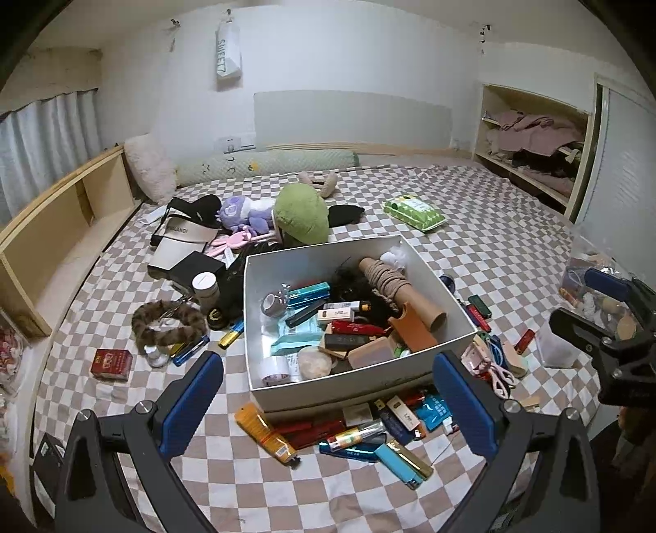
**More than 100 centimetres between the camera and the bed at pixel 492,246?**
No.

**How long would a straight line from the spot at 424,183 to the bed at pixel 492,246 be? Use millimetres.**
504 millimetres.

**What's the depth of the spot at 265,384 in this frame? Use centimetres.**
34.7 centimetres.

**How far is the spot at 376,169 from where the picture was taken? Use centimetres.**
112.4 centimetres.

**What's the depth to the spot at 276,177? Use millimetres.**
1046 millimetres.

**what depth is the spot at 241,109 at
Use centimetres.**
97.0 centimetres.

